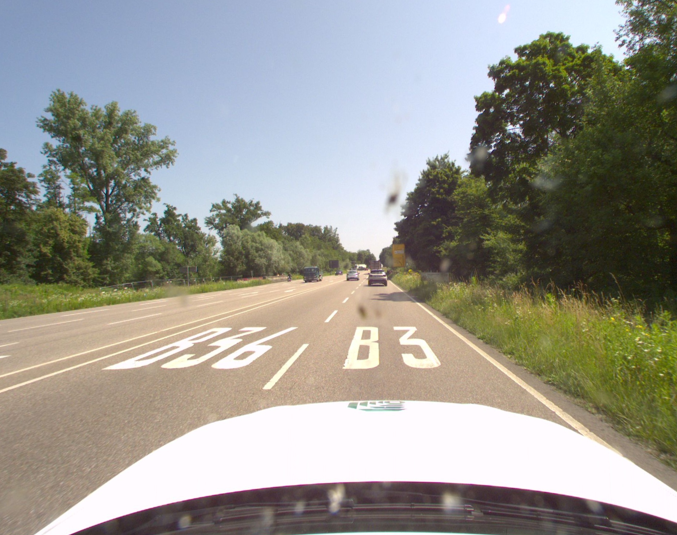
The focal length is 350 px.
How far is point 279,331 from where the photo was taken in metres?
8.98

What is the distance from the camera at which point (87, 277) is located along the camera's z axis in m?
56.1

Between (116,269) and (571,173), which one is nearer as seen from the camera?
(571,173)

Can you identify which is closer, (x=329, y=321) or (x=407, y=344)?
(x=407, y=344)

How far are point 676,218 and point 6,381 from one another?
57.7 ft

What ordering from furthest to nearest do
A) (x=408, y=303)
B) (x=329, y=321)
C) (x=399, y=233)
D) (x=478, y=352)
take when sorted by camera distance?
(x=399, y=233) > (x=408, y=303) > (x=329, y=321) > (x=478, y=352)

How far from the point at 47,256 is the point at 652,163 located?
6440 cm

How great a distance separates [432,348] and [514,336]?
5.05 ft

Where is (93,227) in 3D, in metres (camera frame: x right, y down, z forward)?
(-44.46, -7.33, 69.90)

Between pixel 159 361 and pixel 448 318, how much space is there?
24.6ft

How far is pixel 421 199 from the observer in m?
51.7

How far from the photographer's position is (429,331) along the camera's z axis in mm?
8484

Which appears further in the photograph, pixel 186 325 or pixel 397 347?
pixel 186 325

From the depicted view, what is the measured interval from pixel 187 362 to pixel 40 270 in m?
62.1

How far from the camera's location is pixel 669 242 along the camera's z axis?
13.4m

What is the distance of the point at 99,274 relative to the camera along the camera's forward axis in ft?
228

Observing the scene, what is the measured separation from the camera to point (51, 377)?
564 centimetres

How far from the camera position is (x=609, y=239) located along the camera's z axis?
1404cm

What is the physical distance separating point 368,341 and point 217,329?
14.5ft

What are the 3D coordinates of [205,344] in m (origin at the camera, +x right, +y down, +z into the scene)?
(-2.74, 1.60, 7.80)

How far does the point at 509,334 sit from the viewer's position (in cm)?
662

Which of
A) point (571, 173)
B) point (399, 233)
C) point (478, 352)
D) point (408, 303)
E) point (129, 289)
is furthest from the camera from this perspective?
point (399, 233)

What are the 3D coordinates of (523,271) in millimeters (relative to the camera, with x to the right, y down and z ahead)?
(14095, 311, 25421)
